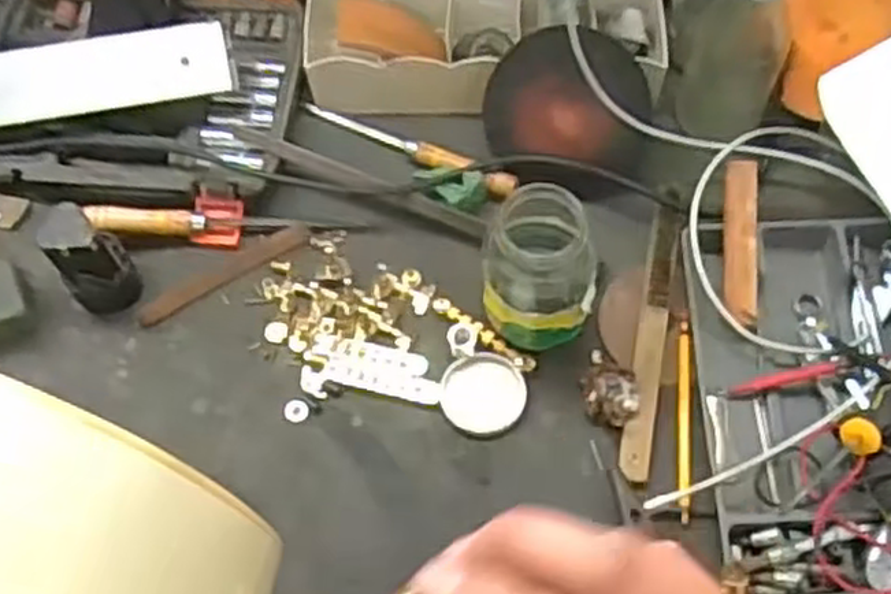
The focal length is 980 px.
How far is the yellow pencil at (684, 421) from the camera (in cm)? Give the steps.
Edges: (685, 321), (682, 523)
Physical span parallel to the image plane ≈ 14.1 cm
Span in pixels = √((685 - 682)² + (523 - 321)²) = 202 px
Depth = focal length · physical span / span in pixels = 980 · 14.1 / 202 = 68.4 cm
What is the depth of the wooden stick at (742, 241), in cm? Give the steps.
Edges: (740, 157), (740, 318)
Physical span parallel to the image plane ≈ 11.6 cm
Span in pixels = 318 - 157 = 161 px
Depth = focal length · physical span / span in pixels = 980 · 11.6 / 161 = 70.6 cm
